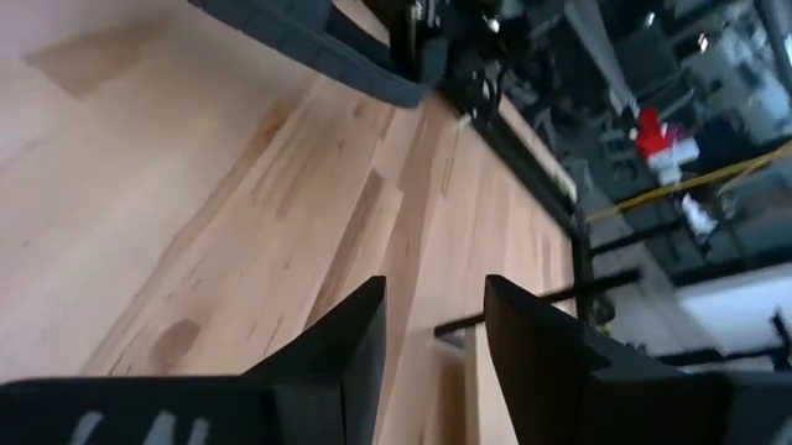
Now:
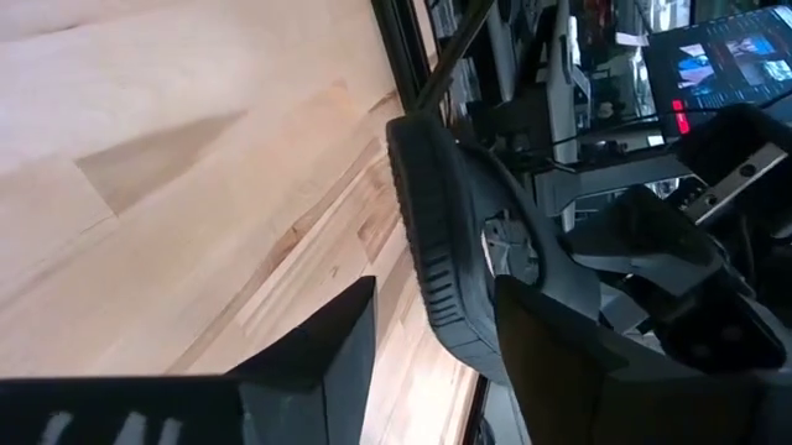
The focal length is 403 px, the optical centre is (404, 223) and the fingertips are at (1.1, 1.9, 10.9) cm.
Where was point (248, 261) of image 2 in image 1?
[235, 137]
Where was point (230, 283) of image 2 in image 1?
[224, 156]
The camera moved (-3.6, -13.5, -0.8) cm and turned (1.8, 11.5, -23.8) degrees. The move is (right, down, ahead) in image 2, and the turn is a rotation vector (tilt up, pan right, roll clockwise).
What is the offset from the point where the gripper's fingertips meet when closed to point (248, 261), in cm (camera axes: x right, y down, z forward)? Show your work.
Match in image 1: (235, 137)
Lens distortion: small
Without the rotation = (235, 137) rotated by (-1.8, -11.5, 23.8) degrees = (188, 58)
Disparity in y = 58 - 261 = -203 px
Pixels from centre = 58 - 223 = -165 px
Depth = (focal length * move down - pixels from centre * move ahead) / disparity = (403 * (-13.5) - (-165) * (-0.8)) / (-203) = (-5440.5 - 132) / (-203) = -5572.5 / (-203) = 27.5 cm
Right of the camera = (x - centre x) * depth / focal length = (248 - 404) * 27.5 / 403 = -10.6 cm
Down from the camera = (y - centre y) * depth / focal length = (261 - 223) * 27.5 / 403 = 2.6 cm
Offset = (right, down, depth) - fingertips = (-10.6, 2.6, 27.5) - (1.1, 1.9, 10.9) = (-11.7, 0.7, 16.6) cm
Between the fingers? no
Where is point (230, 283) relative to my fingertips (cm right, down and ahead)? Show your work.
Match in image 1: (224, 156)
Lens distortion: small
Without the rotation = (224, 156) rotated by (-1.8, -11.5, 23.8) degrees = (167, 71)
Disparity in y = 71 - 283 = -212 px
Pixels from centre = 71 - 223 = -152 px
Depth = (focal length * move down - pixels from centre * move ahead) / disparity = (403 * (-13.5) - (-152) * (-0.8)) / (-212) = (-5440.5 - 121.6) / (-212) = -5562.1 / (-212) = 26.2 cm
Right of the camera = (x - centre x) * depth / focal length = (230 - 404) * 26.2 / 403 = -11.3 cm
Down from the camera = (y - centre y) * depth / focal length = (283 - 223) * 26.2 / 403 = 3.9 cm
Offset = (right, down, depth) - fingertips = (-11.3, 3.9, 26.2) - (1.1, 1.9, 10.9) = (-12.4, 2.0, 15.3) cm
Between the fingers? no
